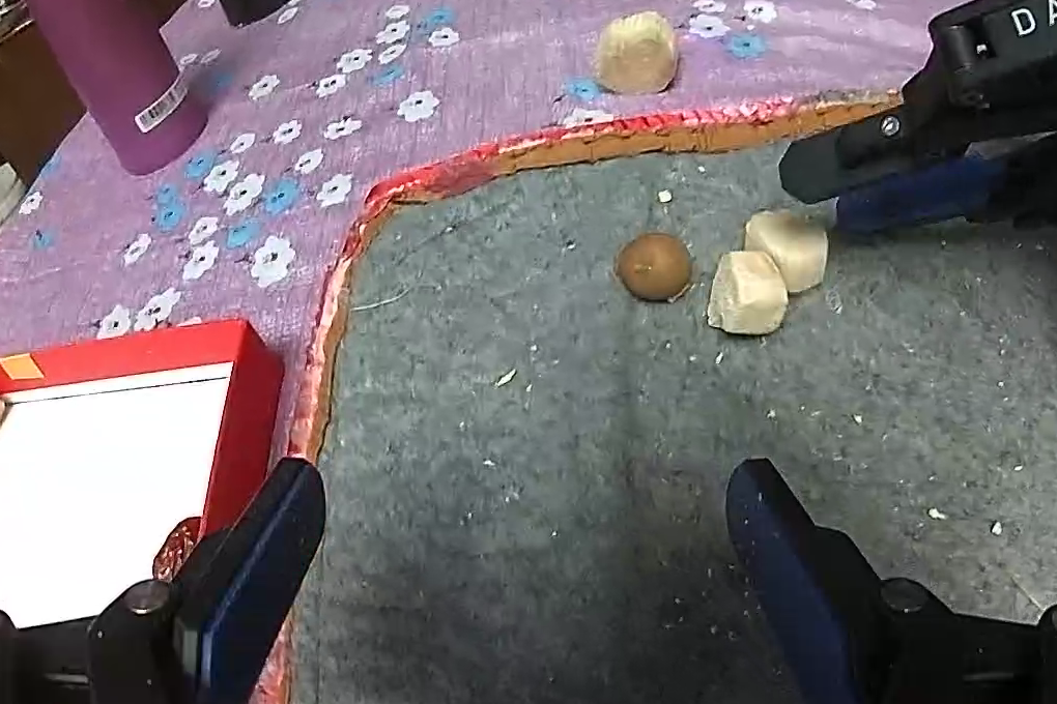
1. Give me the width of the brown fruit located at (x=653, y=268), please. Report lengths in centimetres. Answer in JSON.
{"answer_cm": 2.3}
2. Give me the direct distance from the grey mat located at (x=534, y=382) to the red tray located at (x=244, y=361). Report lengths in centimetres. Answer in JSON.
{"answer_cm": 9.3}
